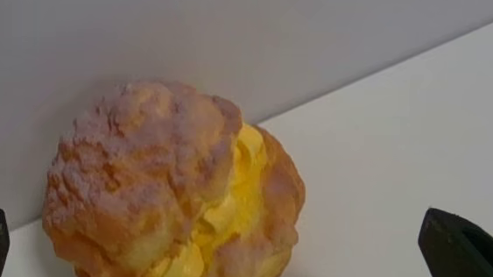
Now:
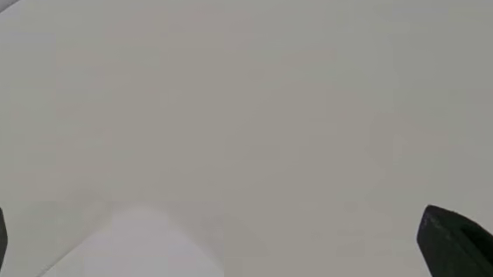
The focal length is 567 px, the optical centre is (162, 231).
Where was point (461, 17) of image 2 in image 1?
out of view
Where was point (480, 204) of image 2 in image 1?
out of view
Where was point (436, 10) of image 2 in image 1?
out of view
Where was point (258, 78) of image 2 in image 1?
out of view
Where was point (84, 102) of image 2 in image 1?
out of view
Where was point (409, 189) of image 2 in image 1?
out of view
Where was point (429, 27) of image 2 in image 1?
out of view
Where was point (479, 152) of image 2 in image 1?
out of view
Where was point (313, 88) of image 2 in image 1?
out of view
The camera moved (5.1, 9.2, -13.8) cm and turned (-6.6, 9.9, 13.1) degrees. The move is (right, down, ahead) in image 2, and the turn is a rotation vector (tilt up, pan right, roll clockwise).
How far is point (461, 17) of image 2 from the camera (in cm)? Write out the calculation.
Match in image 1: out of view, so can't triangulate
Estimated depth ~ 30.8 cm
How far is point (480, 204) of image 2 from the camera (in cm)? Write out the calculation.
Match in image 1: out of view, so can't triangulate
Estimated depth ~ 26.7 cm
